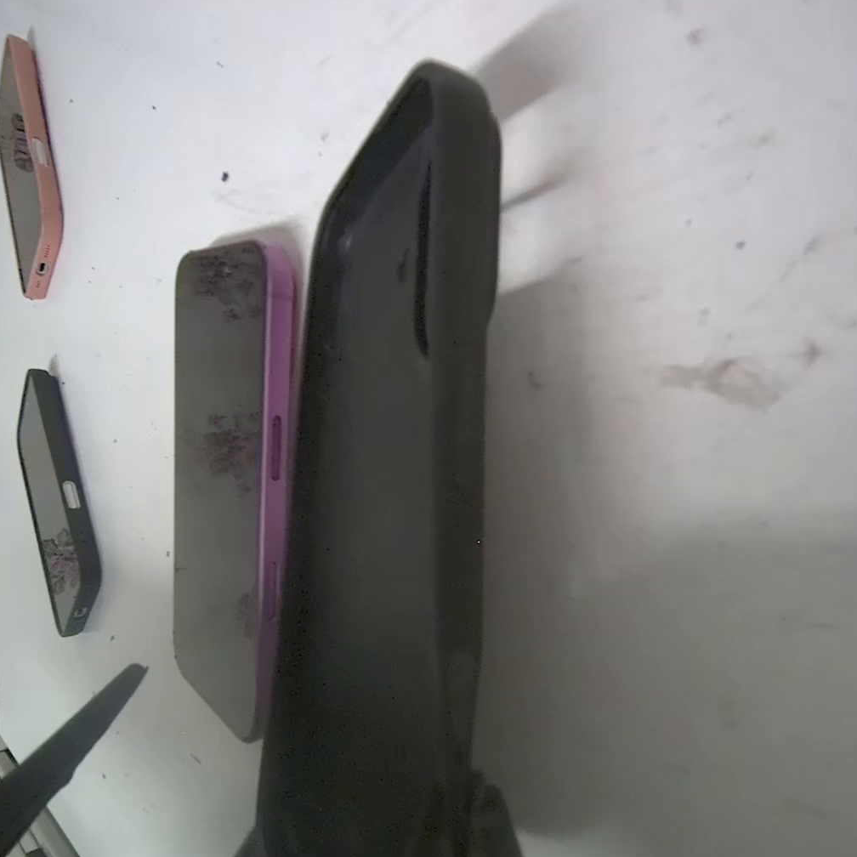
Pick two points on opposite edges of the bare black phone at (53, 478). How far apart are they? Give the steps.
True size ≈ 15.4 cm
Edge pixels: (31, 369), (83, 627)
Size in pixels = √((83 − 31)² + (627 − 369)²) = 263 px
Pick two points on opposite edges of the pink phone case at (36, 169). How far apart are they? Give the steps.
True size ≈ 15.1 cm
Edge pixels: (26, 41), (46, 291)
Size in pixels = √((46 − 26)² + (291 − 41)²) = 251 px
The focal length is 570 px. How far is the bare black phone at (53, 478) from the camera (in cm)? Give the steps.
Depth = focal length × true size / size in pixels = 570 × 15.4 / 263 = 33.4 cm
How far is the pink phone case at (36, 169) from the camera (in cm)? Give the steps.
Depth = focal length × true size / size in pixels = 570 × 15.1 / 251 = 34.3 cm
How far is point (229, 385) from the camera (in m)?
0.177
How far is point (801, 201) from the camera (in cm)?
7.8
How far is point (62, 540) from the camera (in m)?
0.325
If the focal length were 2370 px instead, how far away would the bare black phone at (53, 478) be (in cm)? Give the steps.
Depth = focal length × true size / size in pixels = 2370 × 15.4 / 263 = 138.8 cm
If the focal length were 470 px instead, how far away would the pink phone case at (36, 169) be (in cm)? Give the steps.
Depth = focal length × true size / size in pixels = 470 × 15.1 / 251 = 28.3 cm
